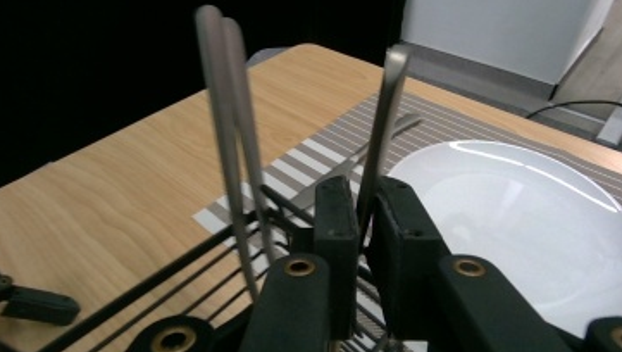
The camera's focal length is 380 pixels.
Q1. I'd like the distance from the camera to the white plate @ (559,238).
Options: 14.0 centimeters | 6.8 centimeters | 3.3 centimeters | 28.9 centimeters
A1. 28.9 centimeters

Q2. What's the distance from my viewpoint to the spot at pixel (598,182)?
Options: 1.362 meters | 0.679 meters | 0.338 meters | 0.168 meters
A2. 0.338 meters

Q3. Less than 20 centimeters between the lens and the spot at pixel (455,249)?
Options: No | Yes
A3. No

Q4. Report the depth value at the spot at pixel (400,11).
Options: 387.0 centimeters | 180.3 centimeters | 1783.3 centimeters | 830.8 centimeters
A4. 180.3 centimeters

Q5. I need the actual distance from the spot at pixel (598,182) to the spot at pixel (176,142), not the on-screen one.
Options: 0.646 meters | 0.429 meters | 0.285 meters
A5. 0.429 meters

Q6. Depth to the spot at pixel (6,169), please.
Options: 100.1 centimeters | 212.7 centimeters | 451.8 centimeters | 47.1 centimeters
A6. 100.1 centimeters

